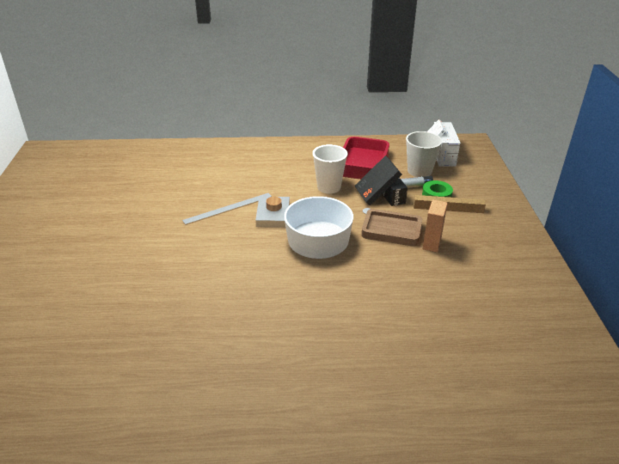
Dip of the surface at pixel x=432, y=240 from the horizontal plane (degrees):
90 degrees
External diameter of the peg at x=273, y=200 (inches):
1 in
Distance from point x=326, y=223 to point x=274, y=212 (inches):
4 in
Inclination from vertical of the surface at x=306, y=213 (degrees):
6 degrees
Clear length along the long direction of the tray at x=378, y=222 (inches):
3 in
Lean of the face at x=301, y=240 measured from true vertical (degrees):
5 degrees
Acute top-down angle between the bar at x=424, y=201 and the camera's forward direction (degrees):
83 degrees
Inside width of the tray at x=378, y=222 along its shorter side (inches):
2 in
